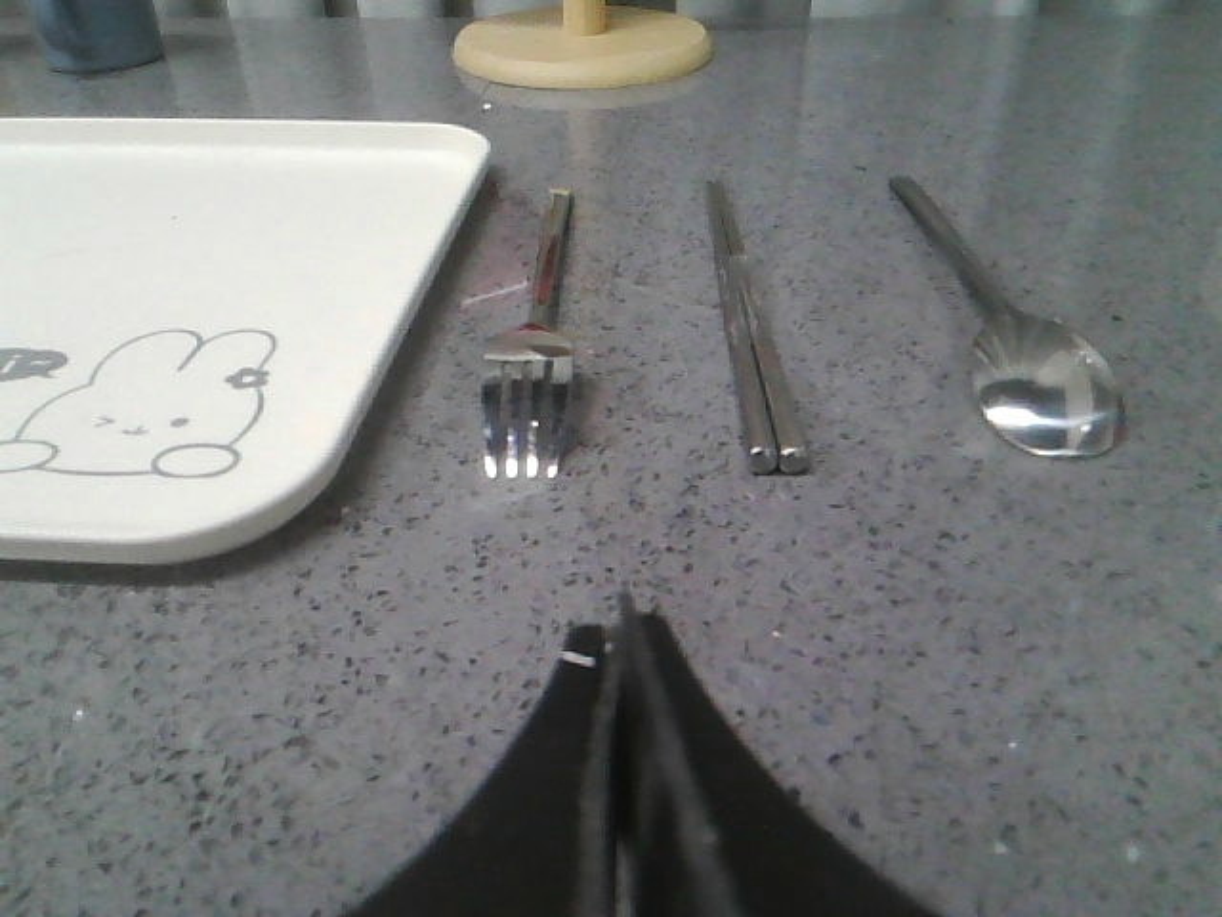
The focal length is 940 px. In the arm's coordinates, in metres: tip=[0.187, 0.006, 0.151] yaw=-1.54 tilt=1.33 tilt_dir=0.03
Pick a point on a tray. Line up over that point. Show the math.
Tray: pixel (218, 277)
Spot straight below the gripper: (644, 895)
Offset right in the image ≈ -0.133 m
Offset up in the image ≈ 0.210 m
Image right, in the arm's axes = (cos(yaw), sin(yaw)) = (cos(-1.54), sin(-1.54)) = (0.031, -1.000)
Image up, in the arm's axes = (-sin(yaw), cos(yaw)) = (1.000, 0.031)
Move = offset right × image right + offset up × image up = -0.133 × (0.031, -1.000) + 0.210 × (1.000, 0.031) = (0.206, 0.140) m
New position = tip + move = (0.187, 0.006) + (0.206, 0.140) = (0.393, 0.146) m
Length of the move = √(0.206² + 0.140²) = 0.249 m
Lined up already (within 0.02 m)? 0.249 ≥ 0.02, so no
